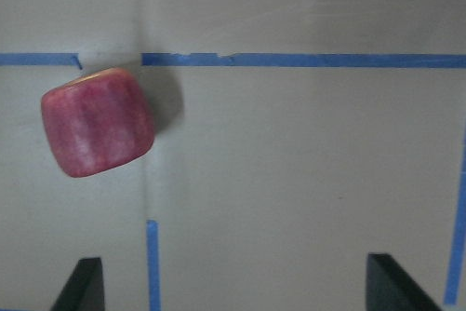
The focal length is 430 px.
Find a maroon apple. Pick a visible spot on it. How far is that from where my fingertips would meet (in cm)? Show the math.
Where the fingertips would meet: pixel (231, 265), depth ≈ 16.0 cm
Maroon apple: pixel (98, 119), depth ≈ 28.3 cm
Forward = object depth - fingertip depth = 28.3 - 16.0 = 12.3 cm
Right of the fingertips ≈ -7.8 cm
Down from the fingertips ≈ -5.1 cm
Total distance = sqrt(forward^2 + right^2 + down^2) = sqrt(12.3^2 + (-7.8)^2 + (-5.1)^2) = 15.4 cm
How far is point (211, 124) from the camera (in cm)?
34.1
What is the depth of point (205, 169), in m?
0.350
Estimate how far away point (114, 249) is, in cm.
37.6
